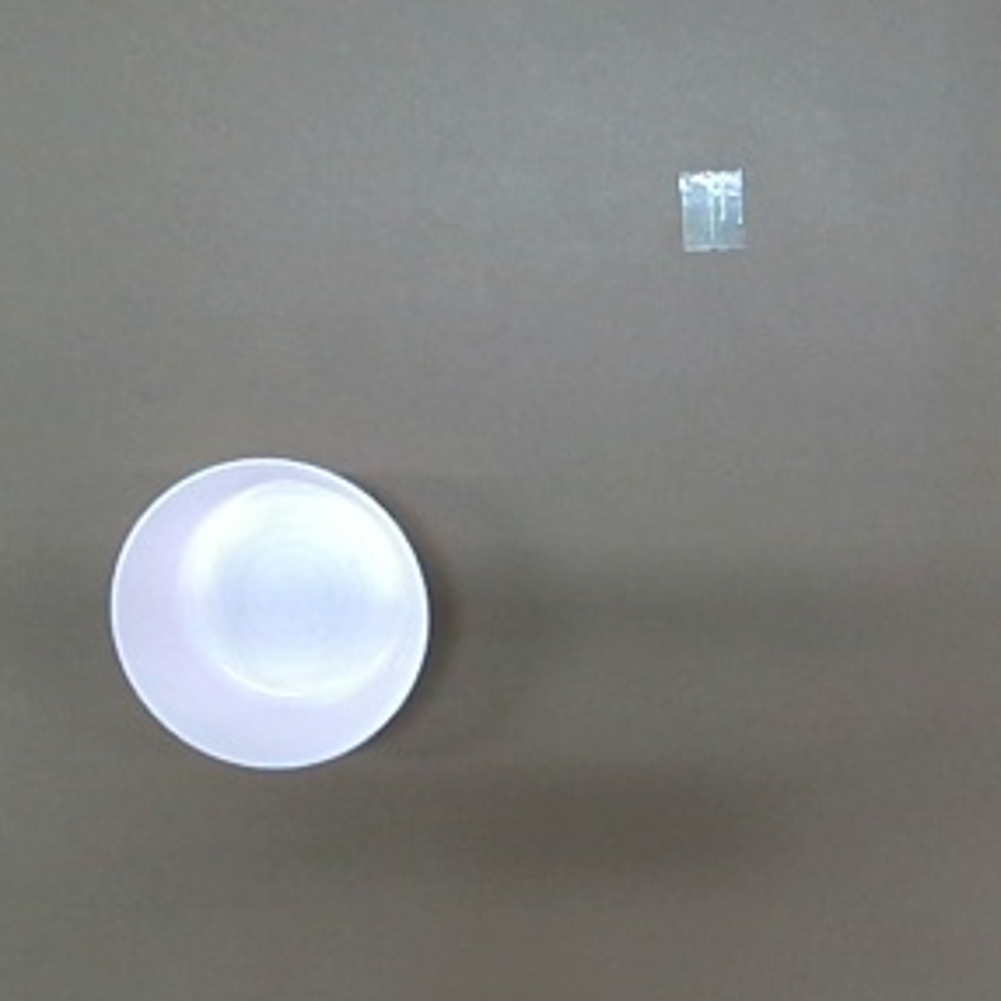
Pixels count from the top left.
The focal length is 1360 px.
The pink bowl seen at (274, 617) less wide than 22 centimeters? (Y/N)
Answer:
Y
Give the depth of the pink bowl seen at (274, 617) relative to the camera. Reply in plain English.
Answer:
In camera coordinates, the pink bowl seen at (274, 617) has a depth of 55.7 centimeters.
